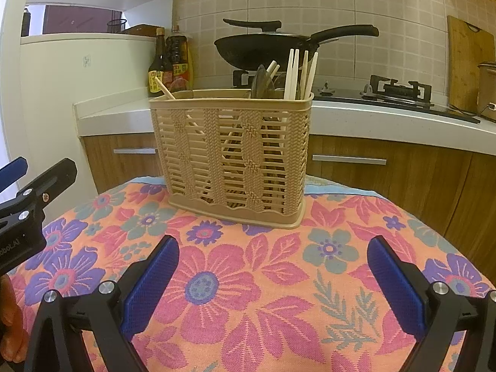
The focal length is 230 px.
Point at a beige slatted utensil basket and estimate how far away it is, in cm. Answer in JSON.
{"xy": [233, 154], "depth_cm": 23.5}
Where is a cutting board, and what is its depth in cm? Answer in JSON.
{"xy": [462, 70], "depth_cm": 71.9}
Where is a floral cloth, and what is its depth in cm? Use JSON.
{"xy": [275, 324], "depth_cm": 15.5}
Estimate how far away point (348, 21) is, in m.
0.77
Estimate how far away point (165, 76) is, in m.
0.73
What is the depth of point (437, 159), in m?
0.40
